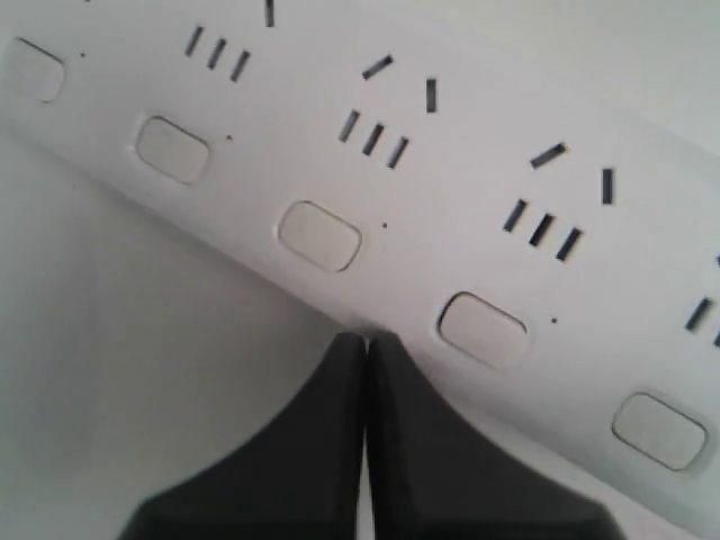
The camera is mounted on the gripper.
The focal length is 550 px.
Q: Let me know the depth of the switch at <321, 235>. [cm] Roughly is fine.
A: 13 cm
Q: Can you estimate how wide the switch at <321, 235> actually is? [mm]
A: 12 mm
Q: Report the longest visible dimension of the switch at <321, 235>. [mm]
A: 19 mm
